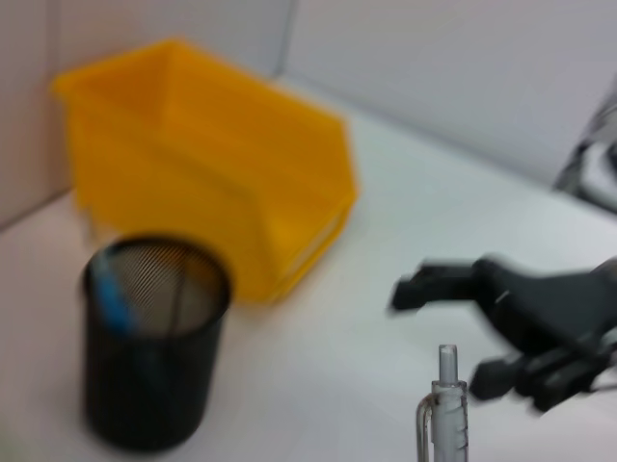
> Say the depth of the bin at (210,195). A rough figure will do.
16 in
> Say the depth of the holder at (155,353). A rough figure will do.
12 in
> What's the range from the camera to the spot at pixel (418,394)? A rough figure will do.
18 in
